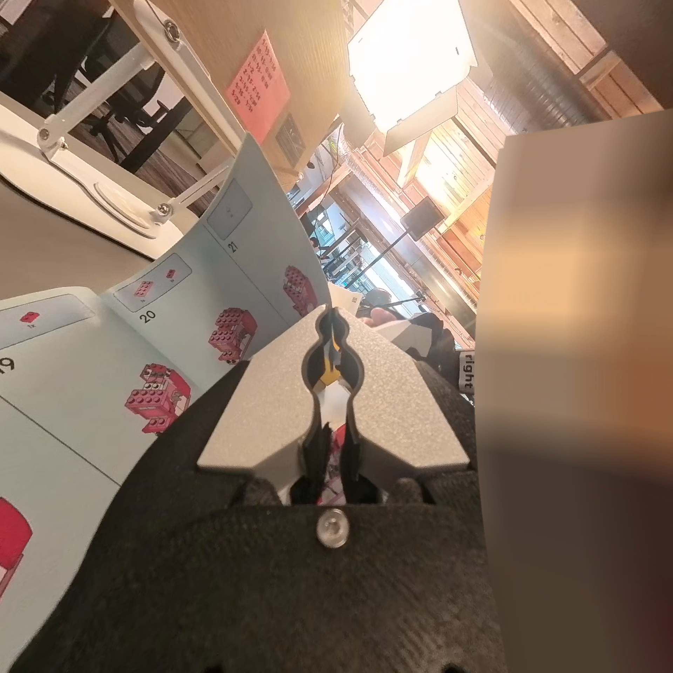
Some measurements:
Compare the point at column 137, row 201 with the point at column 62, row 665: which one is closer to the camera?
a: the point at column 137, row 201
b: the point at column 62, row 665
b: the point at column 62, row 665
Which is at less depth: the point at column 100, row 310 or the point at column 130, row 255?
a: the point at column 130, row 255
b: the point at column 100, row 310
b: the point at column 100, row 310
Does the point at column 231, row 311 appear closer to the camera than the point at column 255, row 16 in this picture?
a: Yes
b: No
a: Yes
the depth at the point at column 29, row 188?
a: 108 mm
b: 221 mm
b: 221 mm
